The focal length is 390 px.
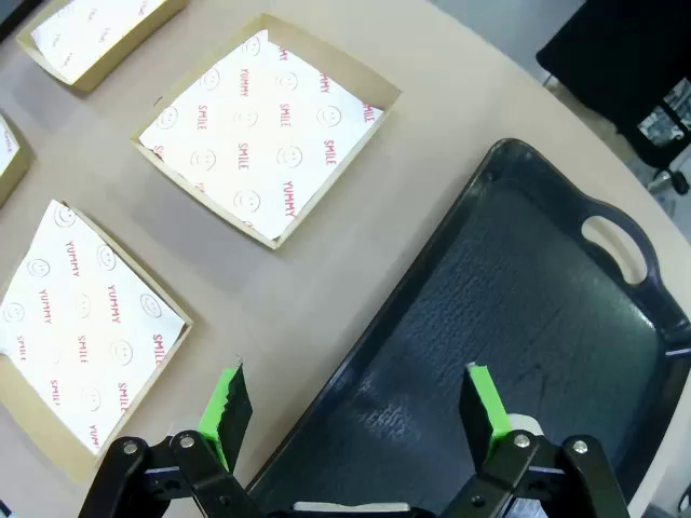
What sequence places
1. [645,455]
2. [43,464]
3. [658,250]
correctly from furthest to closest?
[658,250]
[645,455]
[43,464]

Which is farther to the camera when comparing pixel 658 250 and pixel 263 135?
pixel 658 250

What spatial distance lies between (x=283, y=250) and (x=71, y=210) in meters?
0.150

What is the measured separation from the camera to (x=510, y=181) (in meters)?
0.283

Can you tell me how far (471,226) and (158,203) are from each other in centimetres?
22.3

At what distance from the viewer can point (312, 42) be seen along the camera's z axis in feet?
0.859

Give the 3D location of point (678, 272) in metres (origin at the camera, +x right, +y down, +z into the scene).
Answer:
(0.349, 0.004, 0.305)

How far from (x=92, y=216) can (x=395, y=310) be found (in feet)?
0.748

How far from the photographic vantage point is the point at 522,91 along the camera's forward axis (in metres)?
0.307

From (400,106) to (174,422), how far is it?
0.929ft

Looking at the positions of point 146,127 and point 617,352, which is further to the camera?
point 617,352

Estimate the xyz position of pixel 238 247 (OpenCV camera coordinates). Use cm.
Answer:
(-7.2, -1.4, 25.4)

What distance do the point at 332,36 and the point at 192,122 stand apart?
0.140 meters

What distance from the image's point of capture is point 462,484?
239mm

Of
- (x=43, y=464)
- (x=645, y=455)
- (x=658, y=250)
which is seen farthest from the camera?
(x=658, y=250)

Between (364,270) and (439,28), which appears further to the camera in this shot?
(439,28)

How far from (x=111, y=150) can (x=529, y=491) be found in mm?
320

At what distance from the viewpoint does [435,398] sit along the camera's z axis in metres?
0.247

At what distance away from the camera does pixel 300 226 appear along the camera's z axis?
262mm

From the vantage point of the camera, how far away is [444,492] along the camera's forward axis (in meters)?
0.237

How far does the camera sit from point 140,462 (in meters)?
0.080

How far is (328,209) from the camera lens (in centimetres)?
26.6

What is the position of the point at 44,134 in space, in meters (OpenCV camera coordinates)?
(-0.255, -0.113, 0.247)
